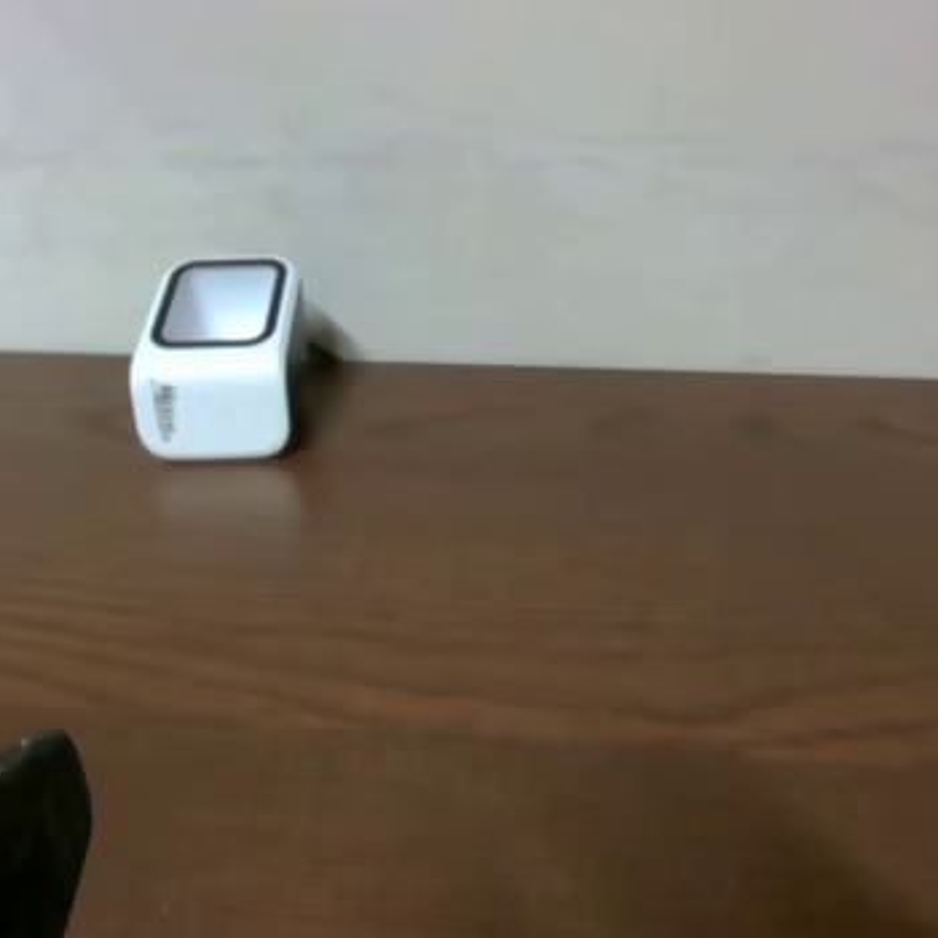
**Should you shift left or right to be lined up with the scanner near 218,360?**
left

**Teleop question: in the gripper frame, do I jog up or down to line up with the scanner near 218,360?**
Down

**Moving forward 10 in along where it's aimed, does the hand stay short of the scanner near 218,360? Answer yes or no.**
Yes

